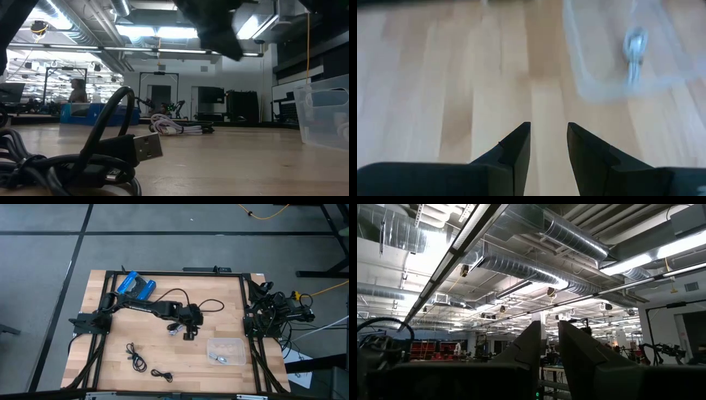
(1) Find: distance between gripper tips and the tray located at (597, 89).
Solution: Estimated at 18.9 cm.
